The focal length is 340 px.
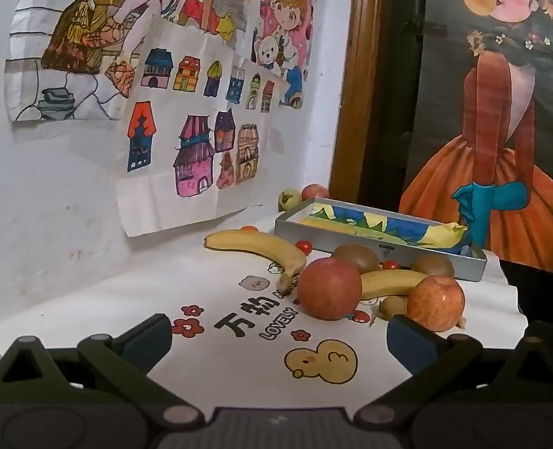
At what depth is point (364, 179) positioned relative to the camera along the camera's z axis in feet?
2.864

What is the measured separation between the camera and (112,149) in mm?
325

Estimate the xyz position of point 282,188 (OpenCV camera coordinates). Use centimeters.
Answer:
(1.3, -8.1, 76.3)

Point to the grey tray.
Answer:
[372,245]

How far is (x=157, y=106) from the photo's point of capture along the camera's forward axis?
36.7 centimetres

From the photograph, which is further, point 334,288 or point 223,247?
point 223,247

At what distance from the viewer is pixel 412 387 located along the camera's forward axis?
2.61 inches

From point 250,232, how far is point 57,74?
340mm

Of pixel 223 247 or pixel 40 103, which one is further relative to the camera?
pixel 223 247

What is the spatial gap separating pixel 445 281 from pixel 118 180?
38.0 centimetres

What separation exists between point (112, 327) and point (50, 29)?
0.912ft

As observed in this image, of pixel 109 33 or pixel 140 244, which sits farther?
pixel 140 244

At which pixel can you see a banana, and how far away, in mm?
(393, 282), 395 mm

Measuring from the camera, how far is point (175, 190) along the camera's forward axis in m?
0.427

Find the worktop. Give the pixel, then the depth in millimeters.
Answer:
(230, 365), 251 millimeters

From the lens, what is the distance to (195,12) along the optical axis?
0.371m

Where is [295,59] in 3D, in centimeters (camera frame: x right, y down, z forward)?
(3.9, -35.7, 66.0)

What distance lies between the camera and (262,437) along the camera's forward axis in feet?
0.167

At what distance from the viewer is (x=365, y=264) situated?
41.5 cm

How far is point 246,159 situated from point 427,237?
1.389 ft

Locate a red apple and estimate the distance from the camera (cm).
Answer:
[330,288], 32.5 cm
